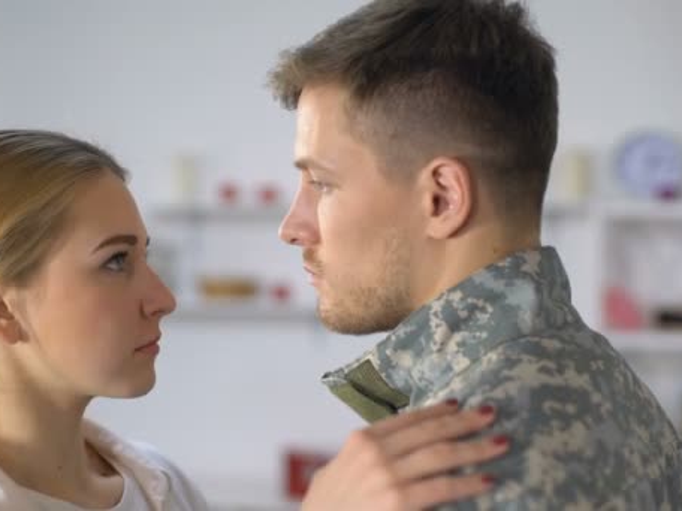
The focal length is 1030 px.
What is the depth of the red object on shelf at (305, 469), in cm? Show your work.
Endpoints: (298, 449), (298, 501)
True size: about 24.3 cm
Apparent size = 501 - 449 = 52 px
Depth = focal length * true size / apparent size = 1030 * 24.3 / 52 = 481.3 cm
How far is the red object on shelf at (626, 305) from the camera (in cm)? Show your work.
Endpoints: (621, 286), (621, 330)
True size: about 18.8 cm
Apparent size = 330 - 286 = 44 px
Depth = focal length * true size / apparent size = 1030 * 18.8 / 44 = 440.1 cm
